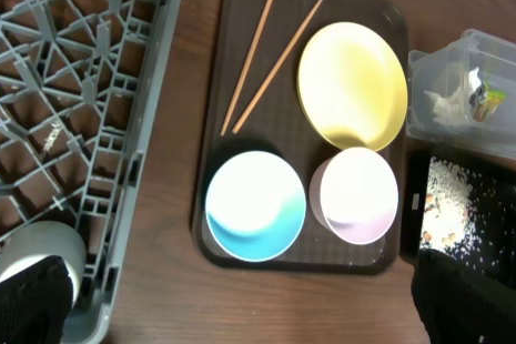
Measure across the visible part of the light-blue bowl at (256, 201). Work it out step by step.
Real size ≈ 12.0 cm
Opposite edges: (218, 169), (292, 243)
Size in pixels = √((292 − 218)² + (243 − 169)²) = 105 px
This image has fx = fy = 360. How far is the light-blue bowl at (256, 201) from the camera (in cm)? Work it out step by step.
Distance from the camera = focal length × real size ÷ size in pixels = 360 × 12.0 ÷ 105 = 41.1 cm
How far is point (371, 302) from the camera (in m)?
0.498
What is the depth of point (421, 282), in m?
0.090
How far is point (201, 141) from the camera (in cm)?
43.7
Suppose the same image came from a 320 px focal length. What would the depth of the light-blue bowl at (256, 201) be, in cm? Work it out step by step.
Distance from the camera = focal length × real size ÷ size in pixels = 320 × 12.0 ÷ 105 = 36.6 cm
